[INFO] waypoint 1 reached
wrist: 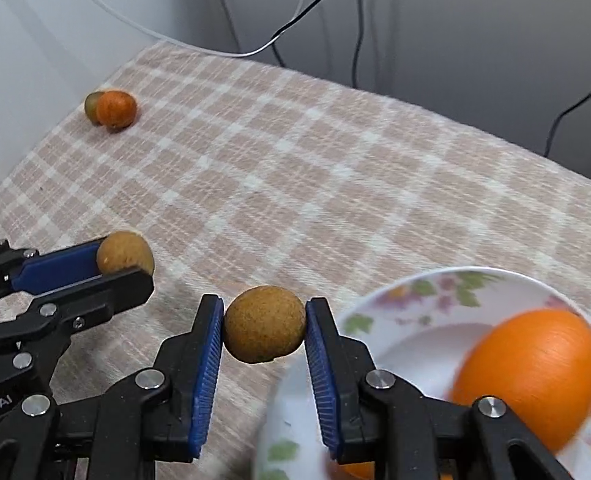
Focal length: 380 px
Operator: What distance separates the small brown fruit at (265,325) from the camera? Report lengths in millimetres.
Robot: 109
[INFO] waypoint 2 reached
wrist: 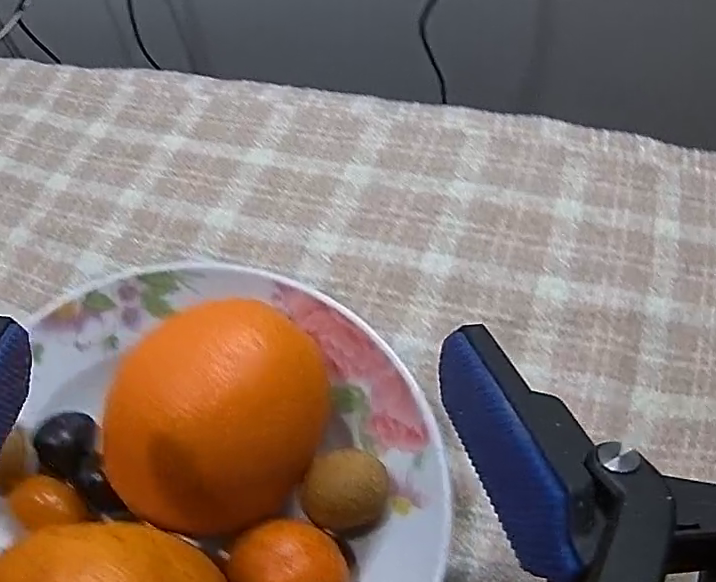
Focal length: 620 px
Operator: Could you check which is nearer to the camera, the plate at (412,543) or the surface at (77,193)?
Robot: plate at (412,543)
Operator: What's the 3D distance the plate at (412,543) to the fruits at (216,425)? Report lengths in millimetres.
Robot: 68
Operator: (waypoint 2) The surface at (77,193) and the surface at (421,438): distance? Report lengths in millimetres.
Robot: 210
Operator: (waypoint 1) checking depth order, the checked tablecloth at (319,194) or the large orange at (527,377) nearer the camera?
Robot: large orange
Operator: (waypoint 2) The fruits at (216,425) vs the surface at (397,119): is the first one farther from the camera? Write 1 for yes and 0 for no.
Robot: 0
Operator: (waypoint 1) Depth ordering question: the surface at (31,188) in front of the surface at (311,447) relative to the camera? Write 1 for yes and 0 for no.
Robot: 0
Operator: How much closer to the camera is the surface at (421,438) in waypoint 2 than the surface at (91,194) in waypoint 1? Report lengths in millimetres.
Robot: 92
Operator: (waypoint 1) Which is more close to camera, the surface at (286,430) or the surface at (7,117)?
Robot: surface at (286,430)
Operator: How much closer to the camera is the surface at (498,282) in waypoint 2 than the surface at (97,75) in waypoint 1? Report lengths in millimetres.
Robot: 120
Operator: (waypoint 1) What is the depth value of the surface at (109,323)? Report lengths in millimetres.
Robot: 214
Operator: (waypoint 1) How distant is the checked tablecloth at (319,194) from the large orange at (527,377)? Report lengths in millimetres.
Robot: 170
